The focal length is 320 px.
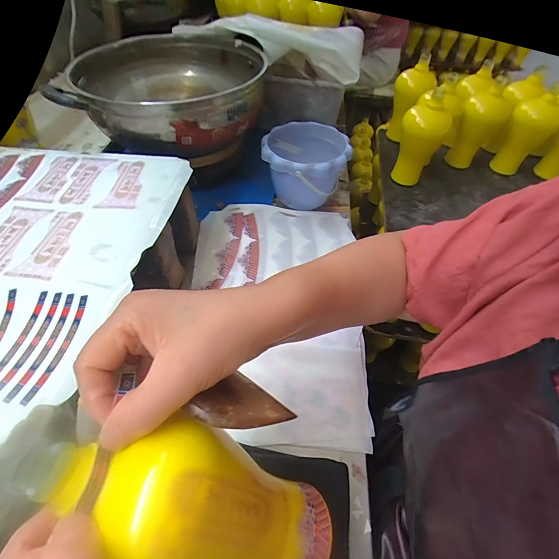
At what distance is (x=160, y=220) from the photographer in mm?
405

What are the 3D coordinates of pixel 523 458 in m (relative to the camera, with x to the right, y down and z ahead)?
(0.143, 0.105, 0.188)

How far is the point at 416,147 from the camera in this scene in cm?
79.6

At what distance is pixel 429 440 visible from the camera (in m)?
0.25

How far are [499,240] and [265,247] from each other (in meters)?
0.38

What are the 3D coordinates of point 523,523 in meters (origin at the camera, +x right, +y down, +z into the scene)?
(0.137, 0.138, 0.180)

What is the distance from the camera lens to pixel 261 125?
0.80m

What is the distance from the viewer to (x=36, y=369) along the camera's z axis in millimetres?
282

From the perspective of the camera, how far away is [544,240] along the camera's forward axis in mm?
206

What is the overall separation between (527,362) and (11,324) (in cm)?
43.4

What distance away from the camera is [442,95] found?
734 mm

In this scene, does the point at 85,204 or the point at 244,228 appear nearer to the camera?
the point at 85,204

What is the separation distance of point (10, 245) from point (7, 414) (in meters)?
0.21

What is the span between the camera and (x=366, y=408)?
1.288ft

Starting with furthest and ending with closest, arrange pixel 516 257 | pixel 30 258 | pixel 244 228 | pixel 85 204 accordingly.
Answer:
pixel 244 228, pixel 85 204, pixel 30 258, pixel 516 257

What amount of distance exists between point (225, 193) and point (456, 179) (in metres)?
0.65

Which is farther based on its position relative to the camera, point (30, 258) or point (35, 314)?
point (30, 258)

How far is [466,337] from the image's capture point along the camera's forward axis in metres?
0.26

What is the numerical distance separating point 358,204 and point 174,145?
0.91 metres

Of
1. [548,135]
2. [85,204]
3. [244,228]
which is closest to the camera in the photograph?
[85,204]

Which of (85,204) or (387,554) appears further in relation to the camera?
(85,204)

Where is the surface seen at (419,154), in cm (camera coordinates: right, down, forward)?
(36.4, -32.3, 82.8)

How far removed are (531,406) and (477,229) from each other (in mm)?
137
